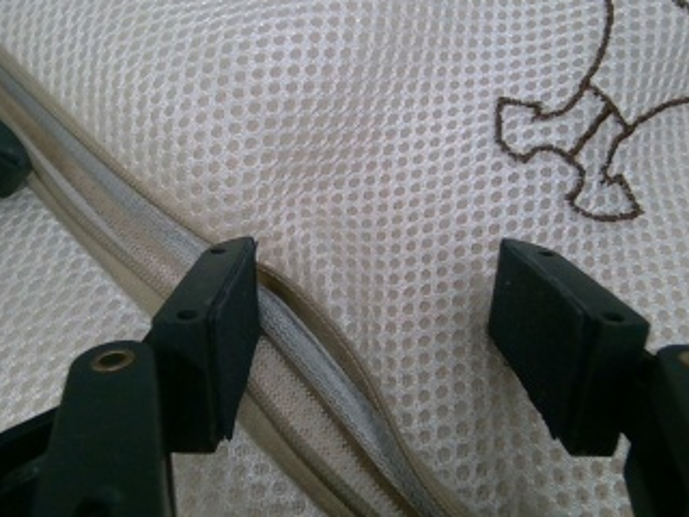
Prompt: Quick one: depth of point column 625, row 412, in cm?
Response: approx. 6.9cm

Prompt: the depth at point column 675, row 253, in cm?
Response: approx. 11.5cm

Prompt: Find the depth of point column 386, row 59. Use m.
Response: approx. 0.128m

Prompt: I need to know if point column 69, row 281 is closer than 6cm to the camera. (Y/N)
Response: N

